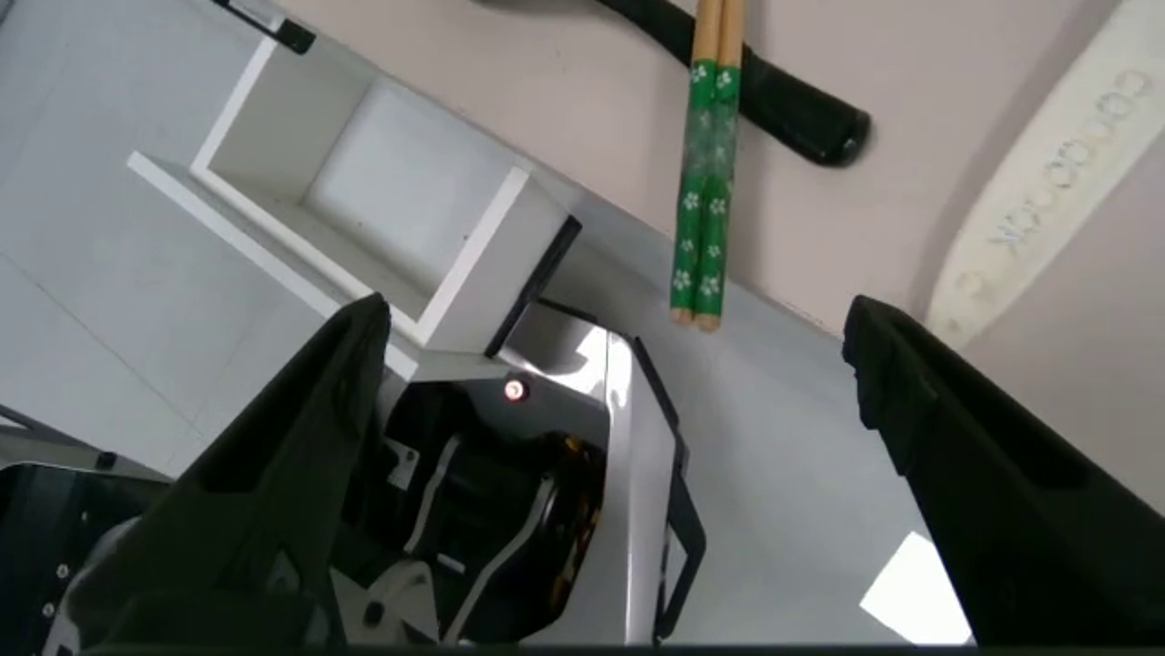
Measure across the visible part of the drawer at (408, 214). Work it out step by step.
True size ≈ 34.0 cm
Endpoints: (228, 104), (529, 289)
Size in the image = √((529 − 228)² + (289 − 104)²) = 353 px
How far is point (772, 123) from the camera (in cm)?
18.2
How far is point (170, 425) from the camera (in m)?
1.180
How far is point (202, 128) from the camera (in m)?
1.187
